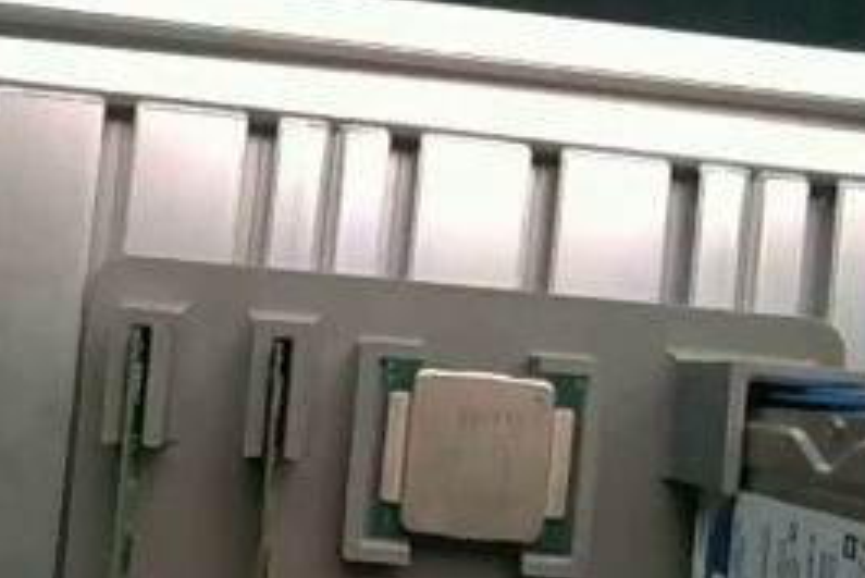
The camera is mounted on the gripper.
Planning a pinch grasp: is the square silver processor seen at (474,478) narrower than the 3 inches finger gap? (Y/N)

Y

